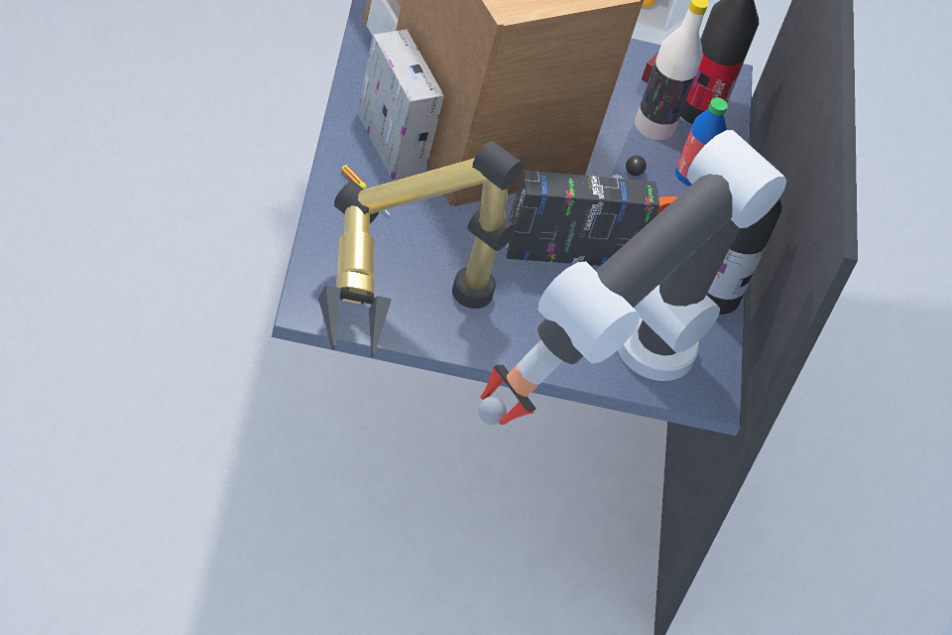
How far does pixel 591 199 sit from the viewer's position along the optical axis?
3220 millimetres

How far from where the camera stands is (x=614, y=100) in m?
3.62

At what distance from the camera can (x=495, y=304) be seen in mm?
3251

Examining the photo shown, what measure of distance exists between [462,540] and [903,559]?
35.01 inches

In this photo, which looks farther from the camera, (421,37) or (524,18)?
(421,37)

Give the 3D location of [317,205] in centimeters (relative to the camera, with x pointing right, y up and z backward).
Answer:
(-26.7, 18.8, -331.5)

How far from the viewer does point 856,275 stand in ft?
14.31

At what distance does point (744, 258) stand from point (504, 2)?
576mm

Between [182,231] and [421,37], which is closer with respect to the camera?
[421,37]

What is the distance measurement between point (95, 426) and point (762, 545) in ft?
4.28

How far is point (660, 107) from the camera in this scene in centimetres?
351.7

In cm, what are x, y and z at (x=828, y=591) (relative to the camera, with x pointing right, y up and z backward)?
(68.1, -53.0, -380.1)

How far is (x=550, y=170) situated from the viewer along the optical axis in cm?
341.6

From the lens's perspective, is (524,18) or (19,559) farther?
(19,559)

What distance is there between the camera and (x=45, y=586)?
3483 mm

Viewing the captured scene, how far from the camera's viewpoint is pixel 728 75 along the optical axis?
11.575ft

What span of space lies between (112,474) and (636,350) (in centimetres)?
107.1
